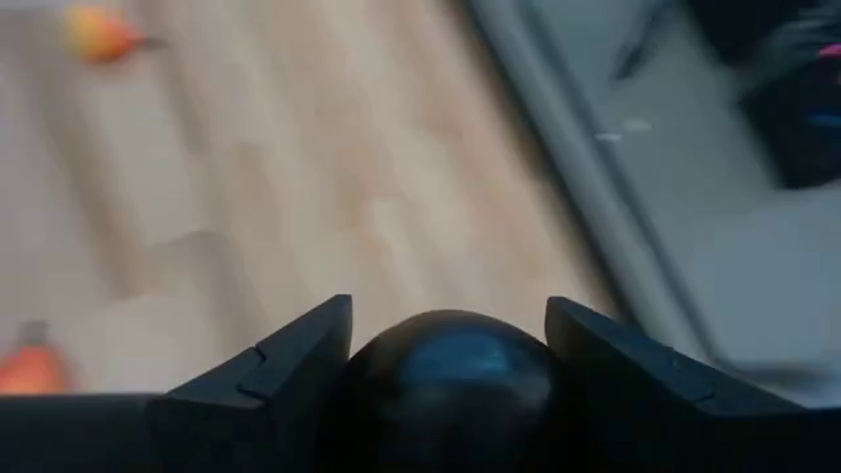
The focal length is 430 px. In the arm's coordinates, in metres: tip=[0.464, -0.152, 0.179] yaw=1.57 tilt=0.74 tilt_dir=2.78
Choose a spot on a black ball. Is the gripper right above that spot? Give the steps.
Black ball: at (450, 375)
Spot straight below the gripper: (347, 352)
Error right in the image ≈ -0.013 m (measured parallel to the ground, though from here the point appears right of the landing spot)
Error up in the image ≈ -0.016 m
Image right, in the arm's axes = (cos(yaw), sin(yaw)) = (cos(1.57), sin(1.57)) = (0.001, 1.000)
Image up, in the arm's axes = (-sin(yaw), cos(yaw)) = (-1.000, 0.001)
Move = error right · image right + error up · image up = -0.013 · (0.001, 1.000) + (-0.016) · (-1.000, 0.001) = (0.016, -0.013) m
Target = tip + move = (0.464, -0.152) + (0.016, -0.013) = (0.480, -0.165) m
Length of the move = √(0.016² + (-0.013)²) = 0.021 m
Lined up (within 0.02 m)? 0.021 ≥ 0.02, so no
